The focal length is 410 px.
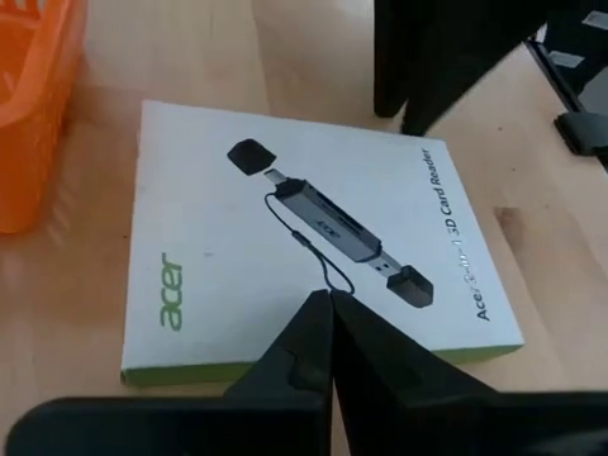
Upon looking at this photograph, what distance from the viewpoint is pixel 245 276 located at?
4.63 inches

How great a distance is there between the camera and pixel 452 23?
154 millimetres

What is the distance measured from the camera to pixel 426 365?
0.066m

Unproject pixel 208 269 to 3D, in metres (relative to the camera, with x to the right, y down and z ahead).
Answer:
(-0.027, 0.012, 0.116)

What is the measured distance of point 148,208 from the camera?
0.394 feet

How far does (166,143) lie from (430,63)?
106 mm

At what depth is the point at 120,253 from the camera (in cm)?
13.0

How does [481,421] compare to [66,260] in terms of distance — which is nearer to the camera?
[481,421]

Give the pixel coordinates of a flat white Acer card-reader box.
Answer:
(297, 241)

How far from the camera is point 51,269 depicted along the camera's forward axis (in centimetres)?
12.0

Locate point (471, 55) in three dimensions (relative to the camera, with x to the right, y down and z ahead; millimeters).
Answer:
(63, -65, 157)

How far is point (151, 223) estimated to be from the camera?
0.118 m

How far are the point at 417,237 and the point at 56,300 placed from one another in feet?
0.386

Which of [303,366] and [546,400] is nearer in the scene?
[546,400]

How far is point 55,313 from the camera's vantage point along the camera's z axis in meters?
0.115

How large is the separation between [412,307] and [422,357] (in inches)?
2.47

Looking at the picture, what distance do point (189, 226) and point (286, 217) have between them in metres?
0.031

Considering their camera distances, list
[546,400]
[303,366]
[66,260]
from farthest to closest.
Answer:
1. [66,260]
2. [303,366]
3. [546,400]
